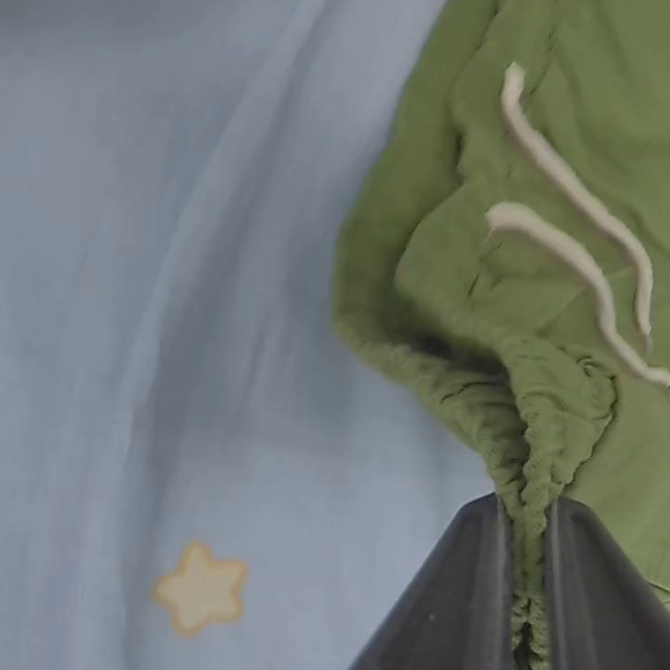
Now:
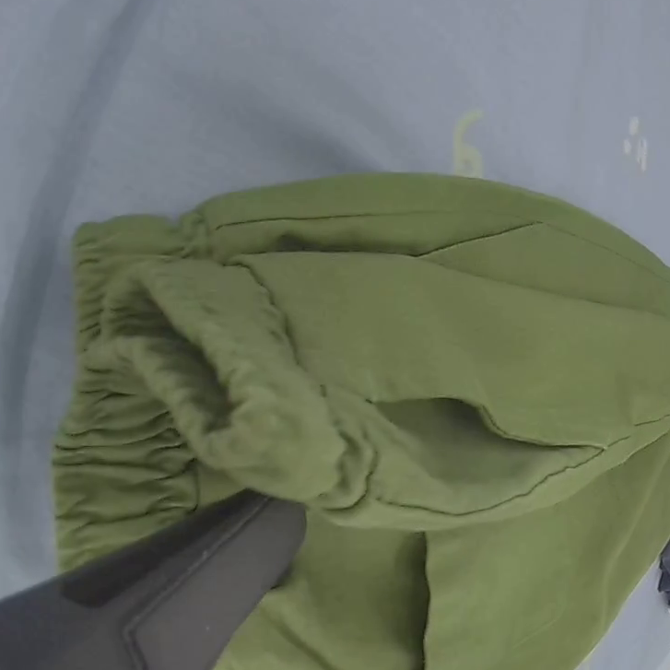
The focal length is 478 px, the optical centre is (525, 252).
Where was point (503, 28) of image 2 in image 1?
out of view
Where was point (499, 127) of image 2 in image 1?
out of view
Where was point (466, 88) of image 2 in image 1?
out of view
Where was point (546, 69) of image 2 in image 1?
out of view
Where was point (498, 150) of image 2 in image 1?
out of view
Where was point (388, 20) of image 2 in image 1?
out of view
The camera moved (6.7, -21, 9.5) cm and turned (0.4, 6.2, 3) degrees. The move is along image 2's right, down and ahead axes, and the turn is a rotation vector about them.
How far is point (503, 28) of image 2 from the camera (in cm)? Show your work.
In image 1: out of view, so can't triangulate
Depth ~ 22.0 cm
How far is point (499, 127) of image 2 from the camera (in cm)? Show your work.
In image 1: out of view, so can't triangulate
Depth ~ 22.4 cm
